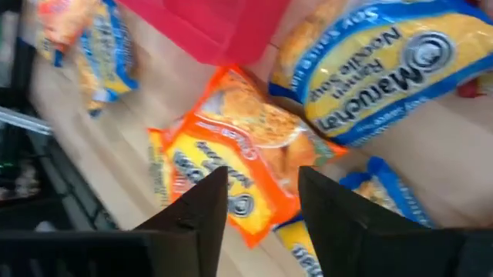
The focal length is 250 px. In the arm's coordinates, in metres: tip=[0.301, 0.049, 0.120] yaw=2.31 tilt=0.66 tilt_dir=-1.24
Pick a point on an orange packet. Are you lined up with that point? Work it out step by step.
Orange packet: at (230, 146)
Spot straight below the gripper: (335, 152)
Offset right in the image ≈ -0.083 m
Offset up in the image ≈ -0.001 m
Image right, in the arm's axes = (cos(yaw), sin(yaw)) = (cos(2.31), sin(2.31)) = (-0.674, 0.739)
Image up, in the arm's axes = (-sin(yaw), cos(yaw)) = (-0.739, -0.674)
Move = offset right * image right + offset up * image up = -0.083 * (-0.674, 0.739) + (-0.001) * (-0.739, -0.674) = (0.057, -0.061) m
Goal = tip + move = (0.301, 0.049) + (0.057, -0.061) = (0.358, -0.012) m
Distance to move = sqrt(0.057^2 + (-0.061)^2) = 0.083 m
Lined up (within 0.02 m)? 0.083 >= 0.02, so no
